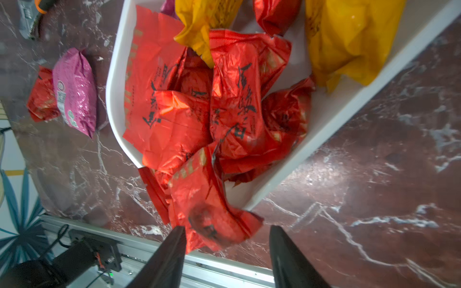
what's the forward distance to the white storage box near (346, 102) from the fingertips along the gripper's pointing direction 2.0cm or so.
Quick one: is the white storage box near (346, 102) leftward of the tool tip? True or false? false
